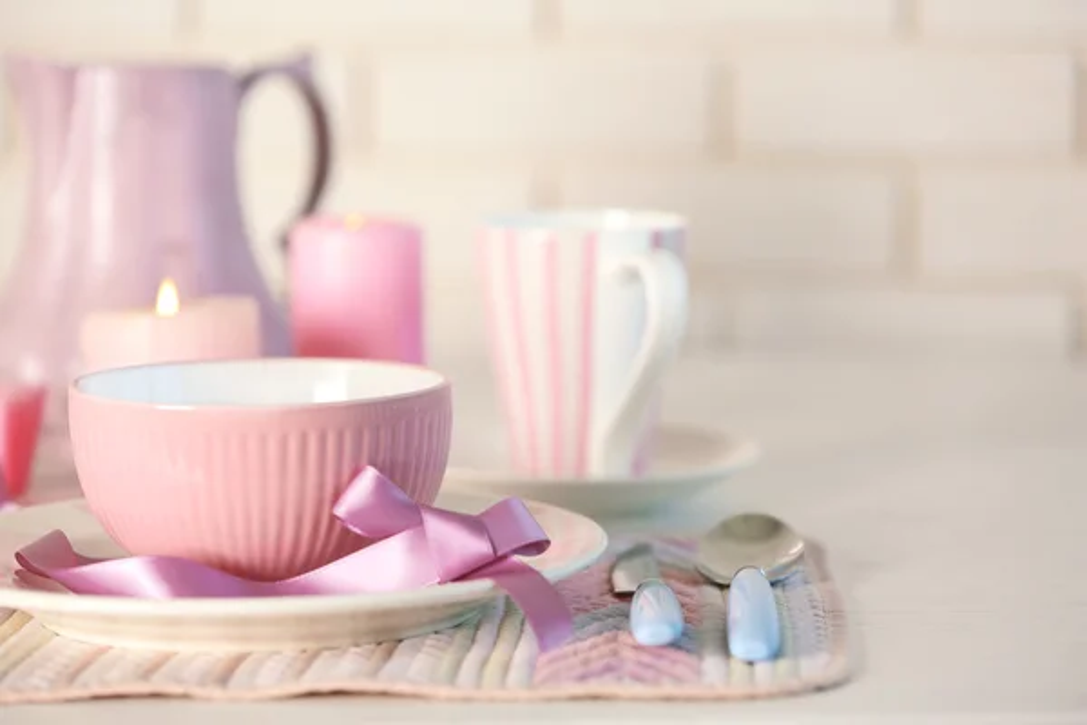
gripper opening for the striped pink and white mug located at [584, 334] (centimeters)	11.7
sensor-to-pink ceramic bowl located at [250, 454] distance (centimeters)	94.8
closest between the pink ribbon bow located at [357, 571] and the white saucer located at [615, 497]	pink ribbon bow
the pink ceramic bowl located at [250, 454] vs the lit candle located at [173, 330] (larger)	pink ceramic bowl
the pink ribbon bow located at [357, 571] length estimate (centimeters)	18.3
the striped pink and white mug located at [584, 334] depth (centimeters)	119.0
